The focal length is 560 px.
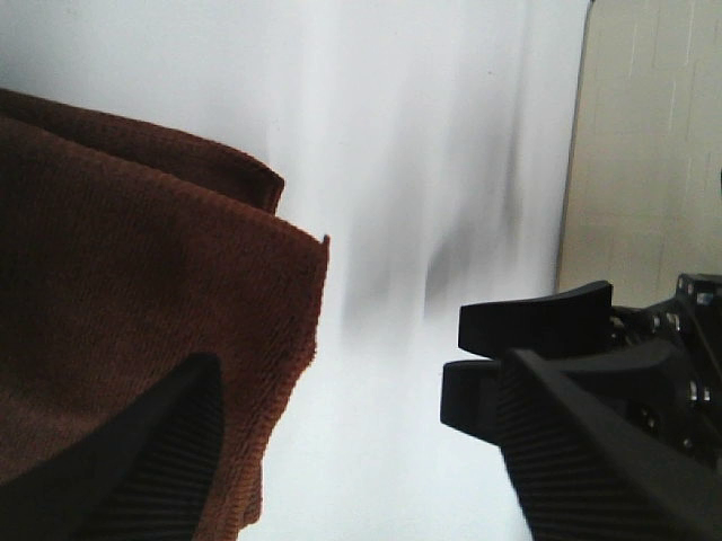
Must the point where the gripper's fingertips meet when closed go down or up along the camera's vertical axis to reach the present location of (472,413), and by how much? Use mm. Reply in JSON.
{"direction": "down", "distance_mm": 26}

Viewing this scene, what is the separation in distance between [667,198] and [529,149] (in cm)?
9.2

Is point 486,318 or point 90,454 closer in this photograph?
point 90,454

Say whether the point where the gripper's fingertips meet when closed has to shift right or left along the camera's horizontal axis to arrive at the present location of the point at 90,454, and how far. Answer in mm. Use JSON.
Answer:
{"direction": "left", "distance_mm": 38}

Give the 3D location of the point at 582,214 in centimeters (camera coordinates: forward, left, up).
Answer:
(40.0, -16.0, 2.2)

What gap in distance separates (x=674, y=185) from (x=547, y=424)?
0.320 meters

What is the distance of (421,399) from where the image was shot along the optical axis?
1.026 feet

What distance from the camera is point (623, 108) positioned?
1.260 feet

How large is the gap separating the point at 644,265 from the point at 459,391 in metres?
0.232

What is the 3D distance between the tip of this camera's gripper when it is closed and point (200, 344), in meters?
0.057

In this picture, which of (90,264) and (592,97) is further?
(592,97)

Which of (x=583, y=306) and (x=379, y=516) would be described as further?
(x=379, y=516)

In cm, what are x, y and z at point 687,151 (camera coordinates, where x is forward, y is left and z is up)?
(35.5, -20.8, 6.0)

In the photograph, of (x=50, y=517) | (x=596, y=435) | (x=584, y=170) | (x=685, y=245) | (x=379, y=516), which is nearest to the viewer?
(x=50, y=517)

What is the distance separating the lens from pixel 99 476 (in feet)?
0.240

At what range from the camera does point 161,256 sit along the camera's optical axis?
0.512 feet

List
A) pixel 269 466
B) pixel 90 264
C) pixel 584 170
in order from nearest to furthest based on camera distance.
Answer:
pixel 90 264
pixel 269 466
pixel 584 170

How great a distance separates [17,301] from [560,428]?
0.452 ft

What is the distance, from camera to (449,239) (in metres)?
0.316

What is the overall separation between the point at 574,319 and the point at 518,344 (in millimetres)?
27

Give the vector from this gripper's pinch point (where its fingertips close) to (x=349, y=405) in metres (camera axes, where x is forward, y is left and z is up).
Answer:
(0.148, 0.005, -0.045)

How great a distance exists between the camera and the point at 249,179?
0.205m

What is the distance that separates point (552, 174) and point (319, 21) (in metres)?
0.235

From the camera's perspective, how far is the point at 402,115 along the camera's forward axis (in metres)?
0.275

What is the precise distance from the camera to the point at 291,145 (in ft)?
0.743

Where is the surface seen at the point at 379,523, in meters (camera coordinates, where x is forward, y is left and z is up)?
(0.296, -0.011, -0.147)

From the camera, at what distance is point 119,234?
153mm
